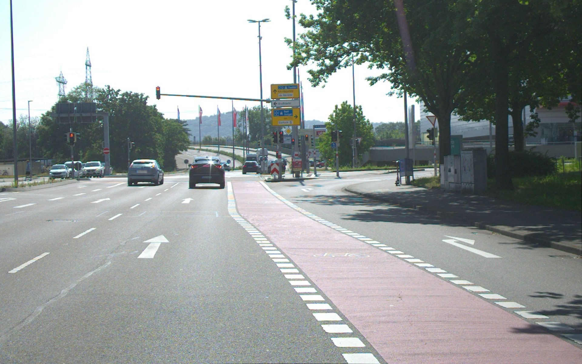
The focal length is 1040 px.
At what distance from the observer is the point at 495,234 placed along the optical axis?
2132 cm

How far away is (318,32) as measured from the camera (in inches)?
1662

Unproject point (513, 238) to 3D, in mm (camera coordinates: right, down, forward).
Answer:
(4372, 1172, 20247)

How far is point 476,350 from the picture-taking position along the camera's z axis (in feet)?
27.6

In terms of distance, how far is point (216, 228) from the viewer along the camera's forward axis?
2250 centimetres

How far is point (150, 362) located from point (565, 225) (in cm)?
1574

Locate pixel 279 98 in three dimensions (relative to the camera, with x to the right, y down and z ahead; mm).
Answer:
(-613, -5311, 69612)

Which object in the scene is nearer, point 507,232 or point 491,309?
point 491,309

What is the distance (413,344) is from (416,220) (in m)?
17.3

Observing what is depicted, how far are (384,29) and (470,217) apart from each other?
9.63 meters

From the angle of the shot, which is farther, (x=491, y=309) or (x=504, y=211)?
(x=504, y=211)

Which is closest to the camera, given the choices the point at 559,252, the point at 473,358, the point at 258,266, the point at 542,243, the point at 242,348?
the point at 473,358

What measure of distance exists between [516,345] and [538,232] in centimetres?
1250

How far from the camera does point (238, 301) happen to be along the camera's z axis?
11.2 m

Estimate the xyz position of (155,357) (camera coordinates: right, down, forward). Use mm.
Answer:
(-1029, 1373, 8012)

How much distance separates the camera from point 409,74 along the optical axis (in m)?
39.9

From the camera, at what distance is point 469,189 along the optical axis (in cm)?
3940

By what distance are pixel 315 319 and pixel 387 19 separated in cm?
2548

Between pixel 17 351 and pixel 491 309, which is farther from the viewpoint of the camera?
pixel 491 309

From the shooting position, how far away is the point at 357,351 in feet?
27.4

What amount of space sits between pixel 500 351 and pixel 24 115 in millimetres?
45050

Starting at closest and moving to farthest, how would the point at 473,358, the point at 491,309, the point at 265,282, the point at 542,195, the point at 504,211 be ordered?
the point at 473,358 → the point at 491,309 → the point at 265,282 → the point at 504,211 → the point at 542,195

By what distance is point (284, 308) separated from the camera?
10.6m
